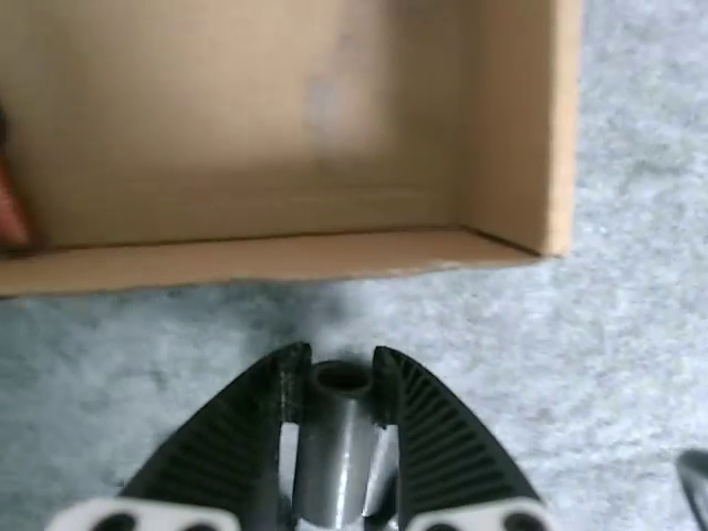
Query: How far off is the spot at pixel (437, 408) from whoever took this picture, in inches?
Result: approx. 4.0 inches
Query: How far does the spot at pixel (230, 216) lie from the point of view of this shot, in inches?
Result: approx. 5.1 inches
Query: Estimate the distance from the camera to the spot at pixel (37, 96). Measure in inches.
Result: approx. 4.9 inches
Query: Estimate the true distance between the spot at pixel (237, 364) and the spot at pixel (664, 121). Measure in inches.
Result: approx. 5.2 inches
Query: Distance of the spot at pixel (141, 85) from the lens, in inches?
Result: approx. 4.9 inches
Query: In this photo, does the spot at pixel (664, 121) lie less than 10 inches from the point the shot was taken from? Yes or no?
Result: yes
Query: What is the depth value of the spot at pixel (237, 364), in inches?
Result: approx. 5.5 inches
